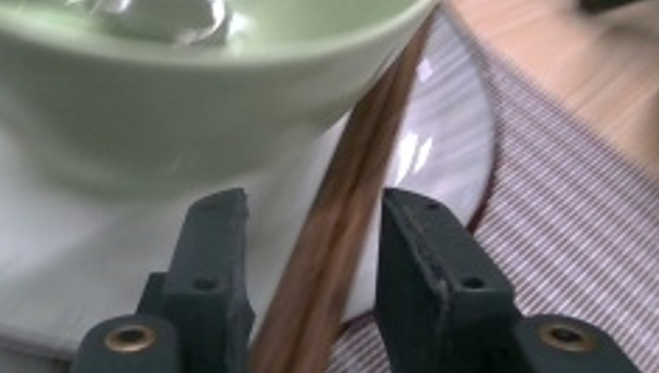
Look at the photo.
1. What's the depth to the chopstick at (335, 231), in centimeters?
Around 11.0 cm.
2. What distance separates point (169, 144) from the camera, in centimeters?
Around 10.9 cm.
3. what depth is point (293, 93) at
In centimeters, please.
Around 10.6 cm.
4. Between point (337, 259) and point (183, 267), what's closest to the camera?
Point (183, 267).
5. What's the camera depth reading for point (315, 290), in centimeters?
Around 9.8 cm.
